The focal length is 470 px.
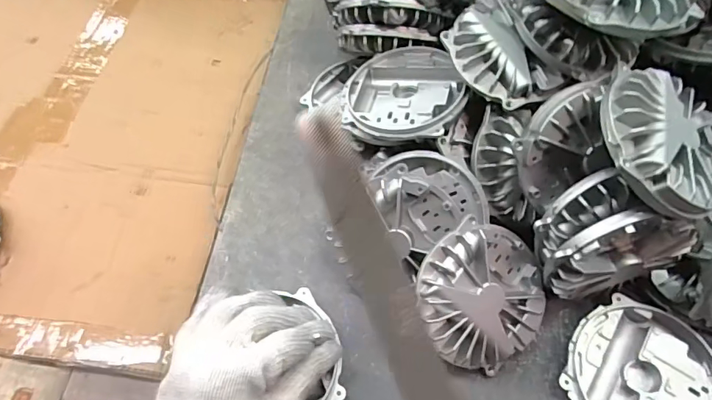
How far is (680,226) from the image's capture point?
31.9cm

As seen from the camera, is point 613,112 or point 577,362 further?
point 577,362

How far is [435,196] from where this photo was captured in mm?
380

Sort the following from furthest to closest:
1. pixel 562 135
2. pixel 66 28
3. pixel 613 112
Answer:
pixel 66 28, pixel 562 135, pixel 613 112

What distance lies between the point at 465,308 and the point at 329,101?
0.264 metres

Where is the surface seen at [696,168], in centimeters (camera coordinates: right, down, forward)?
(22.1, -2.0, 30.4)

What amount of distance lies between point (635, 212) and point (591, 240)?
3.4 centimetres

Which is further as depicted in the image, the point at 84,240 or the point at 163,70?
the point at 163,70

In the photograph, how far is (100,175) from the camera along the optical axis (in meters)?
0.566

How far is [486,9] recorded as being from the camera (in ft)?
1.339

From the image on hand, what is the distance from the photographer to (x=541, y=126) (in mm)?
337

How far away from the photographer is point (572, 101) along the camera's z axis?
0.330 metres

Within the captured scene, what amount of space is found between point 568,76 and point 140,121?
0.509 meters

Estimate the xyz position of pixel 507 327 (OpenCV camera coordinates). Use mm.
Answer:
(118, 99, 365)

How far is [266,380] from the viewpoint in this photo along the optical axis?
30.8 cm

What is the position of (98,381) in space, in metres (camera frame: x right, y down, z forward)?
(-0.250, 0.177, 0.458)

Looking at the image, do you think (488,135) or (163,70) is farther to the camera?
(163,70)

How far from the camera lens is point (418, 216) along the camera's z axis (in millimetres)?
384

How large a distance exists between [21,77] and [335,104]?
494 mm

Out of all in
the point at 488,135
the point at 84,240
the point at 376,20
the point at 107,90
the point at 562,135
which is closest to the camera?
the point at 562,135

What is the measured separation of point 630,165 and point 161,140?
0.524m

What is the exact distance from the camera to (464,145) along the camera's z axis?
40.8 centimetres

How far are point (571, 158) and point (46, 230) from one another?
538 millimetres
